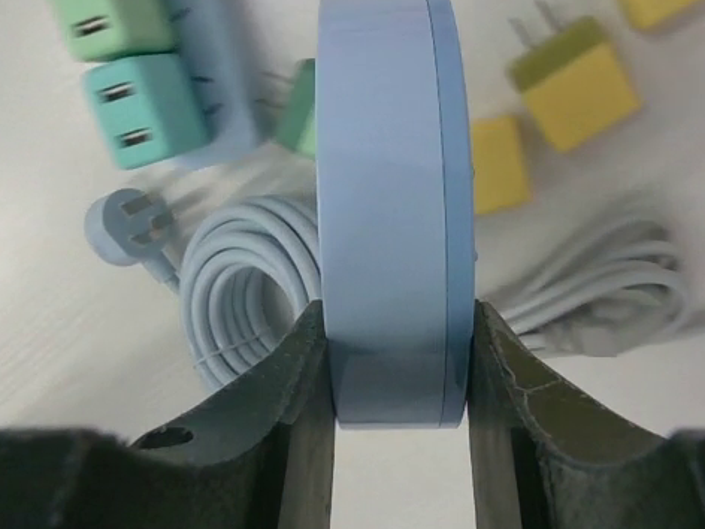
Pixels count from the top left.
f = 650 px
1. Which way should the gripper drift, left or right, to steer clear of the teal plug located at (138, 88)? Format: JSON
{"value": "right"}
2. If this picture were projected onto a translucent screen, which side would the teal plug be on for someone watching from behind it: right or left? Format: JSON
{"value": "right"}
